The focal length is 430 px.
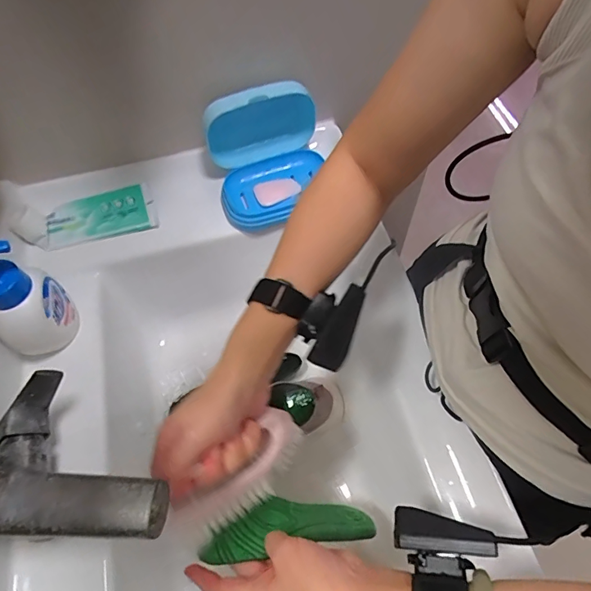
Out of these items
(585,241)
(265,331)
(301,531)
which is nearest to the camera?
(585,241)

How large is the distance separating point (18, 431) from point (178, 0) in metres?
0.476

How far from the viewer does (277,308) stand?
13.53 inches

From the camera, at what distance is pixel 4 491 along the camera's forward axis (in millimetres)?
271

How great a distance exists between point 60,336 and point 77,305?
0.060 m

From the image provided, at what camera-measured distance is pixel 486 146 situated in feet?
1.372

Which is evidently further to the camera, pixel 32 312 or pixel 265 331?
pixel 32 312

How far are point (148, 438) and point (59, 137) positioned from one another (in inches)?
17.43

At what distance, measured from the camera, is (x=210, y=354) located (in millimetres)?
623

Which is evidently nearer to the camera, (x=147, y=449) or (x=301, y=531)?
(x=301, y=531)

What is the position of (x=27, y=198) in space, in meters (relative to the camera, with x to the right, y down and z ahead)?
(-0.363, -0.131, 0.578)

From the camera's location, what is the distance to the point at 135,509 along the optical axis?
10.12 inches

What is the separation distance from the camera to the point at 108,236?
0.563 meters

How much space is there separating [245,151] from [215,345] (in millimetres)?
280

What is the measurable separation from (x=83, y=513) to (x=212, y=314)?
37.5 cm

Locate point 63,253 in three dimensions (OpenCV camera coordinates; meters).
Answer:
(-0.298, -0.054, 0.547)

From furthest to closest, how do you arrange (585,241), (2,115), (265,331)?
1. (2,115)
2. (265,331)
3. (585,241)

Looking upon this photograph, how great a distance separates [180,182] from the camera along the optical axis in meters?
0.580

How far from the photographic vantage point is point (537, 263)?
25.1 centimetres

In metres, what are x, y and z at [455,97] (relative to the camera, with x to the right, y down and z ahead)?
(0.099, -0.123, 0.264)

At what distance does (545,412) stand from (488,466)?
0.093 meters

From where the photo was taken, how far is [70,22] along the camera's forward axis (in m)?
0.445

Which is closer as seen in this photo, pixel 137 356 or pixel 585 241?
pixel 585 241
